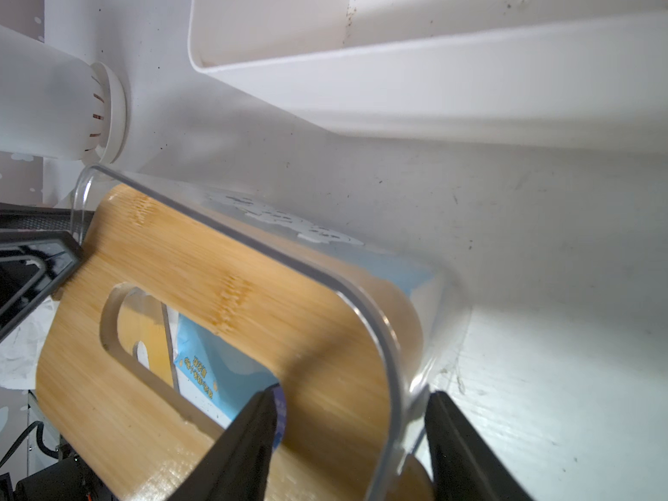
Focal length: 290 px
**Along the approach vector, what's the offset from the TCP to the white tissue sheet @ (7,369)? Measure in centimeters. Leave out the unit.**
11.9

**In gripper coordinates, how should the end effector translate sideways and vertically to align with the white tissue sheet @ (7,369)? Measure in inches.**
12.1 to the left / 4.9 down

